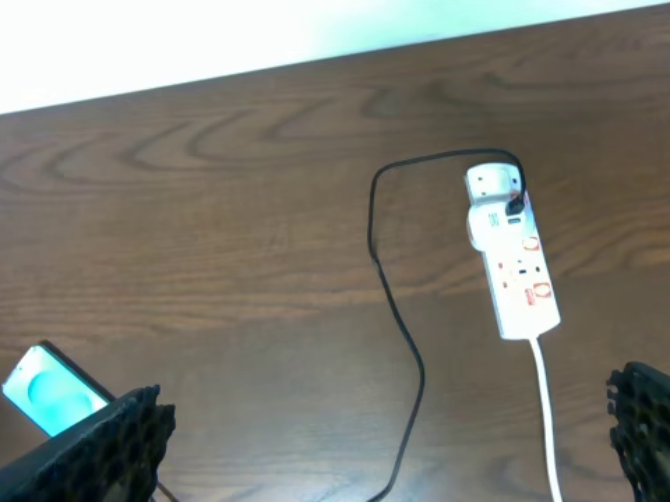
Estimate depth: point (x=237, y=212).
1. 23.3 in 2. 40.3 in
1
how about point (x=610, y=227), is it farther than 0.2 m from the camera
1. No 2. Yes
2
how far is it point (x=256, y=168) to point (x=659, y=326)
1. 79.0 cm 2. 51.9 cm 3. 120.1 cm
2
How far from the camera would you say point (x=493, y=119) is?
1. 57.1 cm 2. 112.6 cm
1
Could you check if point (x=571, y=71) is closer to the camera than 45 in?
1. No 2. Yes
2
